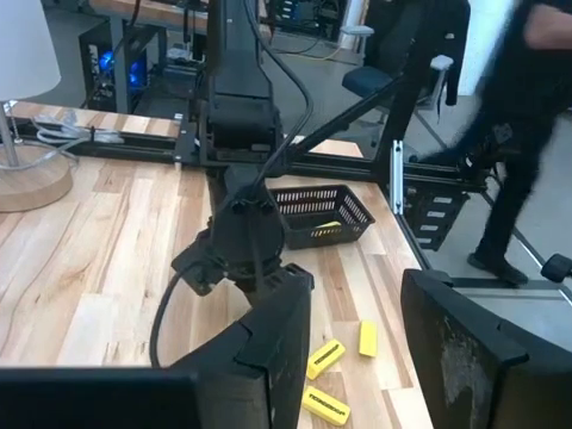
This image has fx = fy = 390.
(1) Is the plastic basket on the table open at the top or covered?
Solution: Open at the top
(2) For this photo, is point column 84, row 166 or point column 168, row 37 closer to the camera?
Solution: Point column 84, row 166.
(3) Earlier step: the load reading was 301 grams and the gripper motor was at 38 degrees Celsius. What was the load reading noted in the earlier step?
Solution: The load reading was 301 grams.
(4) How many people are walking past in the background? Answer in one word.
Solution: One
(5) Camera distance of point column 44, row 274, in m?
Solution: 0.52 metres.
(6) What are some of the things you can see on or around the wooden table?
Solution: Robot arm, plastic basket, small blocks, lamp, cables
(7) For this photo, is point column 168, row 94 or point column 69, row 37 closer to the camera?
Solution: Point column 168, row 94.
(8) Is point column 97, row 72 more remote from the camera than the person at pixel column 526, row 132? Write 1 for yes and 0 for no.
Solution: 1
